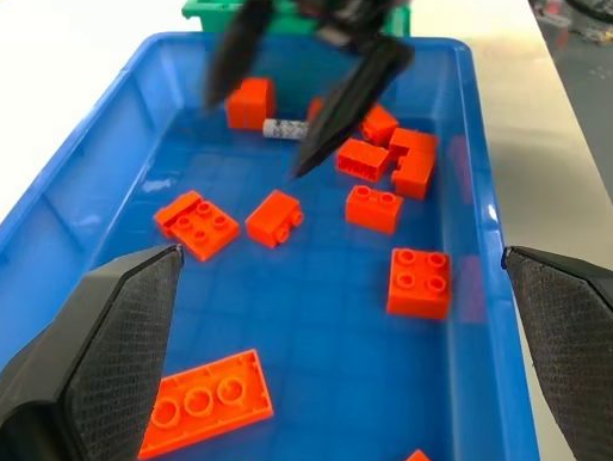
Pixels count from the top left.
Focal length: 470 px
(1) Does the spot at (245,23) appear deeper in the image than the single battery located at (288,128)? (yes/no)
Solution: No.
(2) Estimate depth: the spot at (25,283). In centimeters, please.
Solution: 22.2 centimeters.
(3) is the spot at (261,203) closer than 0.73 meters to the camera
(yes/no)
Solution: Yes.
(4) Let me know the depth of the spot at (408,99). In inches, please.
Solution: 13.5 inches.
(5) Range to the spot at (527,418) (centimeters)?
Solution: 15.1 centimeters.
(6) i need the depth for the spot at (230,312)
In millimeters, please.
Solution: 248 millimeters.
